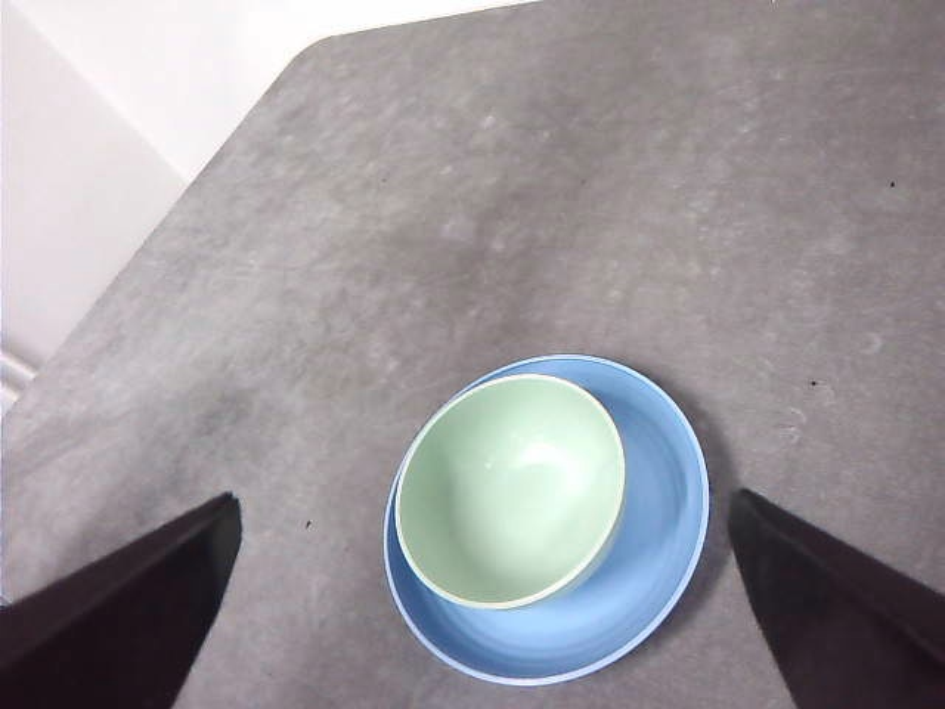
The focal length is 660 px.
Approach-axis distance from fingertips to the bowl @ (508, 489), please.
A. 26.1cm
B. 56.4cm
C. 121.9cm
A
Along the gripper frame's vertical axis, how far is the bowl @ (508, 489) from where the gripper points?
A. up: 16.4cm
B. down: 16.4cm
B
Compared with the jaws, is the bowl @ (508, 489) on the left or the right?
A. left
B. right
B
